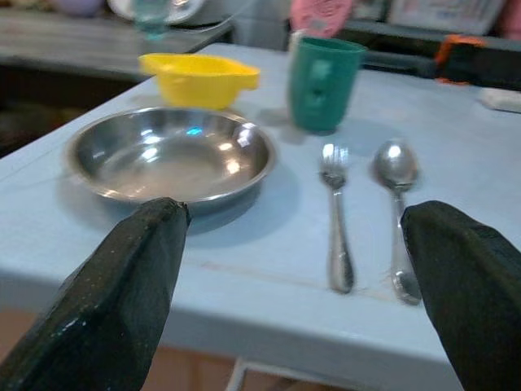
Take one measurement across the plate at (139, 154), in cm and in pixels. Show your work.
Actual span ~ 14.4 cm
Edges: (69, 146), (268, 170)
Apparent span = sqrt((268 - 69)**2 + (170 - 146)**2) = 200 px
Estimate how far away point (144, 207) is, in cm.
8.8
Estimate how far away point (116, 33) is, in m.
0.769
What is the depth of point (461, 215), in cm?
8.3
